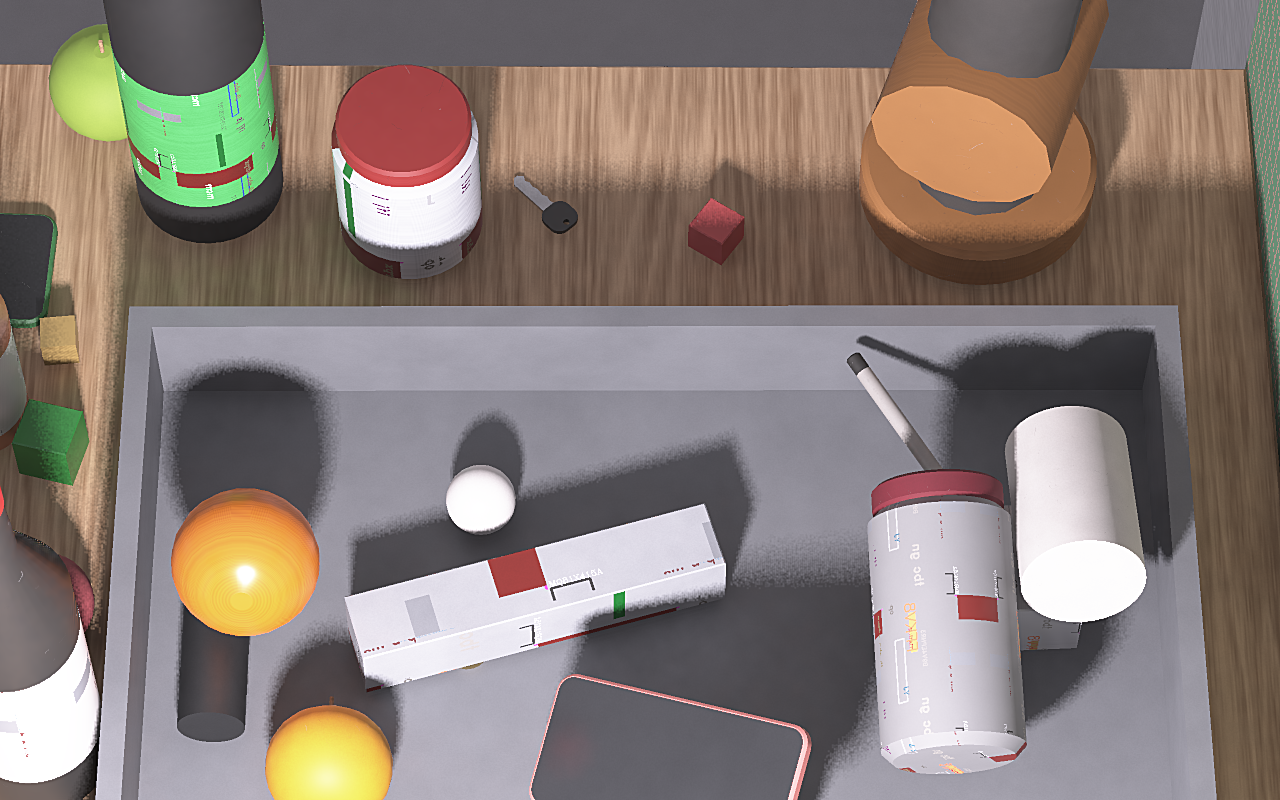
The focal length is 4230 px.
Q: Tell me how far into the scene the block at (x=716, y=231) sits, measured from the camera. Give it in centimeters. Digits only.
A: 250
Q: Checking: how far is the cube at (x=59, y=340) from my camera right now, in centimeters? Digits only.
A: 247
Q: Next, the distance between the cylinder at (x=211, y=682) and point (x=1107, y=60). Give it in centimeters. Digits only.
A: 90
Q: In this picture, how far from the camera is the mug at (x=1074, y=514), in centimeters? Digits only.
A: 228
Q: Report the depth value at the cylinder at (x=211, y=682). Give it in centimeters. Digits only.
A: 233
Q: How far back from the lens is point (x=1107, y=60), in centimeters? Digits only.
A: 292
